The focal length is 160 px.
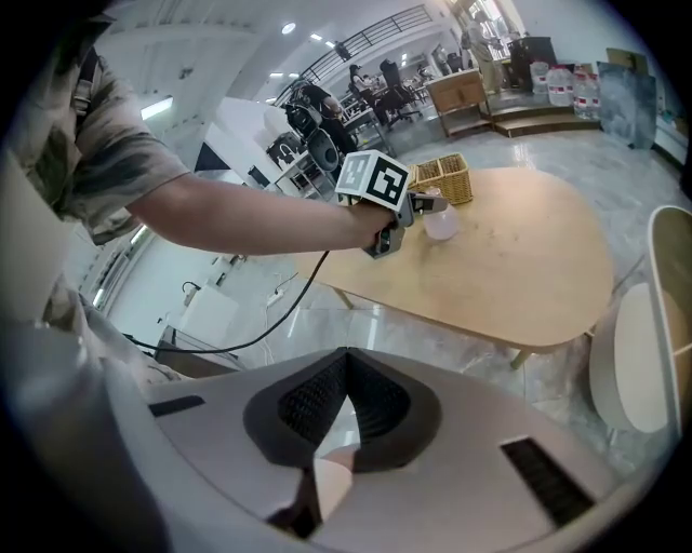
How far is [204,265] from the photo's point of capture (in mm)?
4338

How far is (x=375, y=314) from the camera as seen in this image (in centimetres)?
92.5

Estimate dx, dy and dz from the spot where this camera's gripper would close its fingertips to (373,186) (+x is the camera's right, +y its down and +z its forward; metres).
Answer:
(0.041, -0.167, 0.096)

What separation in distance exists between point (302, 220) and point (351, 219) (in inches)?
2.85

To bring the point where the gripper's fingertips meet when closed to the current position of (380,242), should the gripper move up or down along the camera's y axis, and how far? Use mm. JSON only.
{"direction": "up", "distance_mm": 105}

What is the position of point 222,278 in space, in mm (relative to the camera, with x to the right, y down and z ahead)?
(-4258, 208, 4758)

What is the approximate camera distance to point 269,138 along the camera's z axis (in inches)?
125.52

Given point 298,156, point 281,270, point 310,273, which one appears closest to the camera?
point 310,273

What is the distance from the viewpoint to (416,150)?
1909 millimetres

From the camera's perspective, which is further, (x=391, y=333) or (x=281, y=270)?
(x=281, y=270)

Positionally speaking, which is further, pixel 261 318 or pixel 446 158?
pixel 261 318

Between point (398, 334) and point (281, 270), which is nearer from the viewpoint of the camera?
point (398, 334)

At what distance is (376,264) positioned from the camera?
429 millimetres

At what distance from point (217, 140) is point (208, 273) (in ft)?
12.79

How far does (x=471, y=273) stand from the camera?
0.874 feet

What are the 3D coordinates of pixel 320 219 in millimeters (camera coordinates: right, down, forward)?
(-38, -71, 216)

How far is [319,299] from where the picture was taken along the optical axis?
126.1 centimetres

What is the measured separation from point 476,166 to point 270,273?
8.669 ft

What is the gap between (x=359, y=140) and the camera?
6.438 ft

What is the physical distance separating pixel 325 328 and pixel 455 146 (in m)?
2.36

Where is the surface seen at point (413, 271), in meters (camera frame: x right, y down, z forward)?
(0.145, -0.001, 0.350)

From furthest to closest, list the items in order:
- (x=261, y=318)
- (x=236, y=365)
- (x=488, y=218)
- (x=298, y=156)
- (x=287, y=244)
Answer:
(x=298, y=156) → (x=261, y=318) → (x=236, y=365) → (x=488, y=218) → (x=287, y=244)

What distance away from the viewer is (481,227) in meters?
0.30

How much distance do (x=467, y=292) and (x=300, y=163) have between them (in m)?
2.81

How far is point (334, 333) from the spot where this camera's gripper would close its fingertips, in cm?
97.0

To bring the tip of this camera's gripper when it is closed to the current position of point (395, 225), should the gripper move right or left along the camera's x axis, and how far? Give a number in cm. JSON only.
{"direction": "right", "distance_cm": 8.6}

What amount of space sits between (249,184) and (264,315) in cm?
331.8
